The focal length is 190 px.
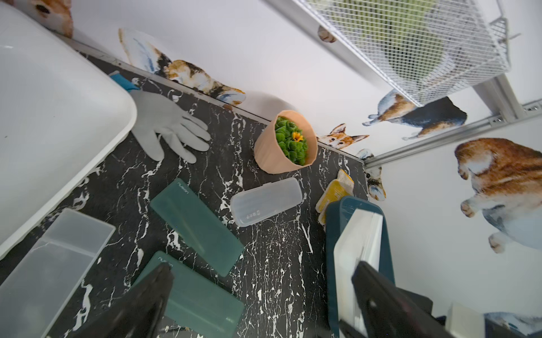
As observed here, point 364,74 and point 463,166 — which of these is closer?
point 364,74

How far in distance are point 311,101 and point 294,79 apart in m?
0.097

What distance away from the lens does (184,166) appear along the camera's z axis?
16.06 inches

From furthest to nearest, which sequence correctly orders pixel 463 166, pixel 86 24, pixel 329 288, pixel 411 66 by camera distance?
pixel 463 166 > pixel 329 288 > pixel 86 24 > pixel 411 66

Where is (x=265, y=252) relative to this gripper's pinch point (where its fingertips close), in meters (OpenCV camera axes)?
(0.002, 0.146, 0.358)

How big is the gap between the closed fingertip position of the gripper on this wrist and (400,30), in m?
0.297

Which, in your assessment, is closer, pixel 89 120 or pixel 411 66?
pixel 411 66

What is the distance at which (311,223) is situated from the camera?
55.8 cm

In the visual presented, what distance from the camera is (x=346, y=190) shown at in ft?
2.215

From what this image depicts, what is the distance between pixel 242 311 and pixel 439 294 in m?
0.651

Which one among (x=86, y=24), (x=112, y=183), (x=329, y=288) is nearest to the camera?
(x=112, y=183)

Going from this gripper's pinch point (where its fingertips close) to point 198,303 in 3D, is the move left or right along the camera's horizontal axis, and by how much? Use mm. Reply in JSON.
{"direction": "left", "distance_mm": 115}

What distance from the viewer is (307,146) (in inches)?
19.07

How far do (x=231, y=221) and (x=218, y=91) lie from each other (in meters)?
0.323

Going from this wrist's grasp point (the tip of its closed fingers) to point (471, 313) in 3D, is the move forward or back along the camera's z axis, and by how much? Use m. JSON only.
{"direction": "forward", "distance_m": 0.066}

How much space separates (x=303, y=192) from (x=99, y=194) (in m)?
0.476

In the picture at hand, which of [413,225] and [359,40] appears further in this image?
[413,225]

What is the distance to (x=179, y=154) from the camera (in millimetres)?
397

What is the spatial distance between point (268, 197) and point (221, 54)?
33.1 cm

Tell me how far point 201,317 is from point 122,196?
0.796 feet

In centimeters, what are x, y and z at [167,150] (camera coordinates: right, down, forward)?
(-20.5, -2.9, 39.9)

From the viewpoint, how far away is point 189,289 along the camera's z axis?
32.9 cm

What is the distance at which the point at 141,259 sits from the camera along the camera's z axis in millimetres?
325

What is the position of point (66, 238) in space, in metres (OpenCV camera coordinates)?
(-0.282, 0.098, 0.268)

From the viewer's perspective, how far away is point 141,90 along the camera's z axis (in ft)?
1.260

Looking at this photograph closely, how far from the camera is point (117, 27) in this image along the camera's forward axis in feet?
1.204

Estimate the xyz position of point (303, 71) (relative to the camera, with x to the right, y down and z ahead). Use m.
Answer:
(0.094, -0.212, 0.458)
